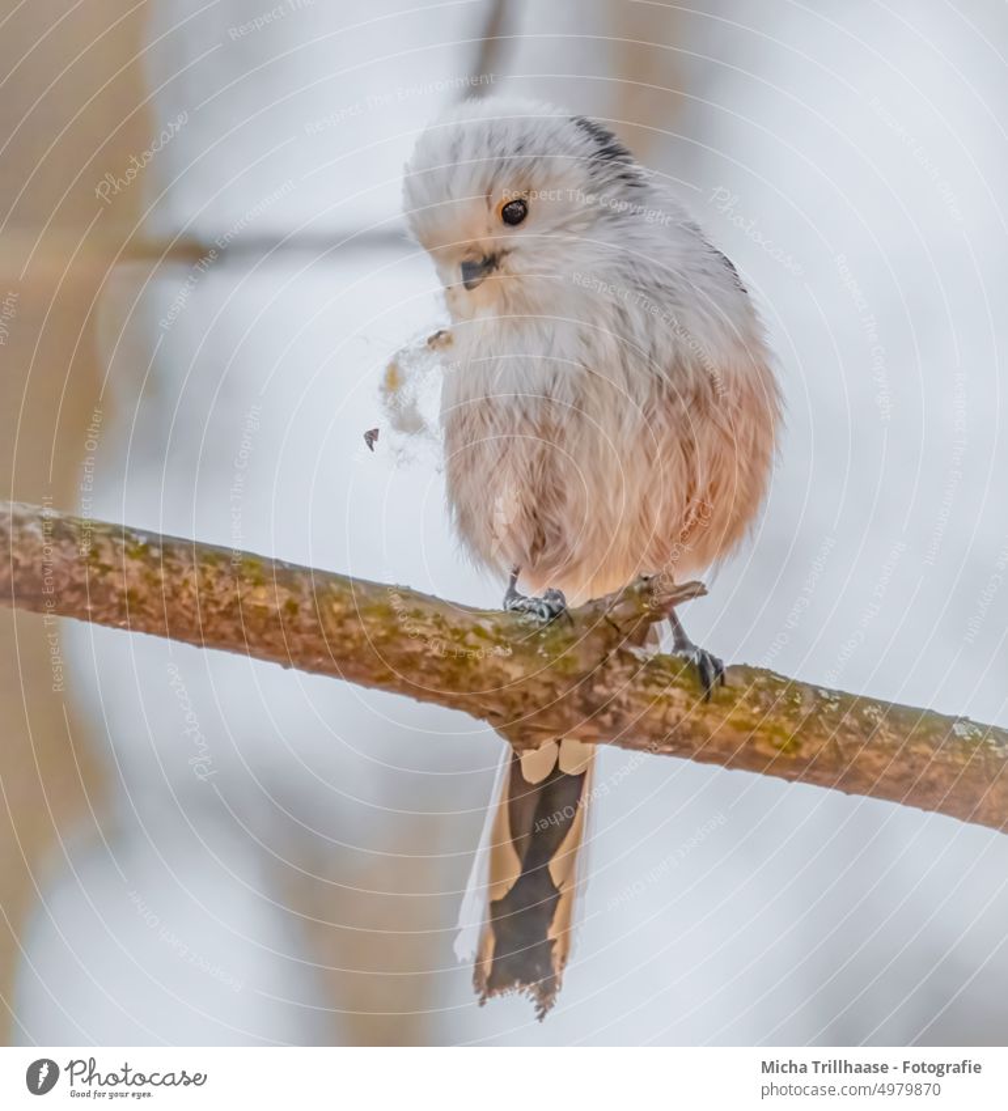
The real-world distance between the point at x=588, y=804 and the fluffy white bird at x=581, y=433 is approximately 5 centimeters.
The distance from the camera to the point at x=81, y=356 is 23 centimeters.
Taking depth into account, the point at x=132, y=361 and the point at x=452, y=185 are 5 centimeters apart.
The range from the camera to the fluffy white bird is 22 centimeters.
From the look of it, the point at x=588, y=804 is 23 centimeters from the camera.
Along the camera's viewing axis, the point at x=452, y=185 is 21 centimeters out.
The point at x=132, y=361 has a depth from the camera of 23 centimeters.
